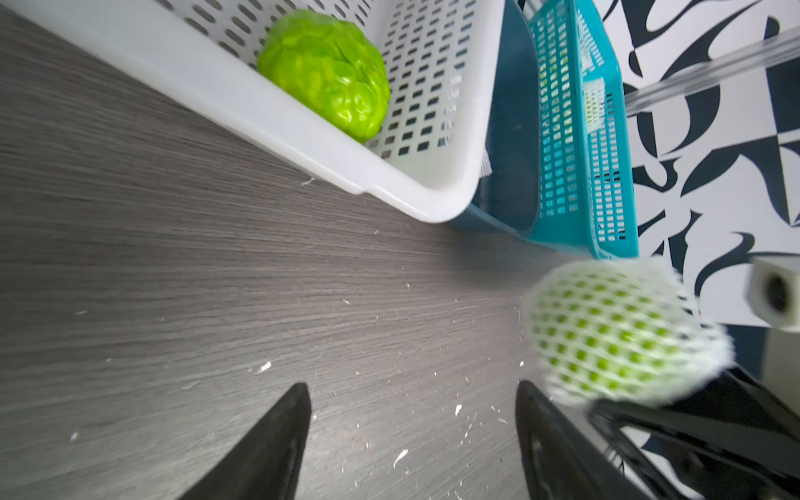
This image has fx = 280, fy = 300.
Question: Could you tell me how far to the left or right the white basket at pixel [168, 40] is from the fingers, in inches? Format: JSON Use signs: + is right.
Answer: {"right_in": -2.1}

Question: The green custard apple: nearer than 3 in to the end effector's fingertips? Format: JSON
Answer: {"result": false}

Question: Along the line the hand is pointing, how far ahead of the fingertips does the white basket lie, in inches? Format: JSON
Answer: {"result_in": 0.5}

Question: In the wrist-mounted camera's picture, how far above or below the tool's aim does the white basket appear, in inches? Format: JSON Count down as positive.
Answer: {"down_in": -3.8}

